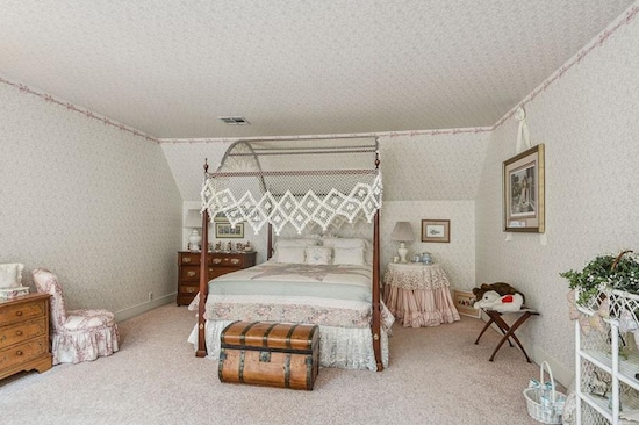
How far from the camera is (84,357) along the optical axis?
3358mm

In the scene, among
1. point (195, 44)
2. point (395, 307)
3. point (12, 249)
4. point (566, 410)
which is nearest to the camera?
point (566, 410)

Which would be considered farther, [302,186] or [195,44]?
[302,186]

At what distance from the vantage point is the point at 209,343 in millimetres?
3571

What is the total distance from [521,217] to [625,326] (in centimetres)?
222

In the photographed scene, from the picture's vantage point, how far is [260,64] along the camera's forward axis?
306cm

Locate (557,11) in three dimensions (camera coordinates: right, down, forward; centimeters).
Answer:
(148, -126, 231)

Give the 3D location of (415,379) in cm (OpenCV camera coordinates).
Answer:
(84, 146, 311)

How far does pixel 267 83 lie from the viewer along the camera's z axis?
11.3ft

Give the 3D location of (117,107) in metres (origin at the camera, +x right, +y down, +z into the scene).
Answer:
(-2.36, -1.22, 4.15)

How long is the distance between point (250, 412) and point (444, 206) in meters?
4.47

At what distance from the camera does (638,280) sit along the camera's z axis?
1.78 m

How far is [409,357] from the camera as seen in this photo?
3.66m

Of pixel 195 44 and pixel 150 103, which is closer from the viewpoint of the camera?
pixel 195 44

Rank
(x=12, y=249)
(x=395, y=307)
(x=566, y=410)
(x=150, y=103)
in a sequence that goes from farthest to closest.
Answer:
(x=395, y=307) → (x=150, y=103) → (x=12, y=249) → (x=566, y=410)

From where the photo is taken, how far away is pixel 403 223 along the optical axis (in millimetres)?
5518

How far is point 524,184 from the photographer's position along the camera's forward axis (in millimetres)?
3721

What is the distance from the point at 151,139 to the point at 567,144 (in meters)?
5.25

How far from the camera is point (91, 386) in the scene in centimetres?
288

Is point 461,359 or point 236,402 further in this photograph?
point 461,359

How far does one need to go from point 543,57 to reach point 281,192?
340 cm

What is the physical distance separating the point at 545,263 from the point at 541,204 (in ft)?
1.74

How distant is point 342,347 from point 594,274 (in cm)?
211
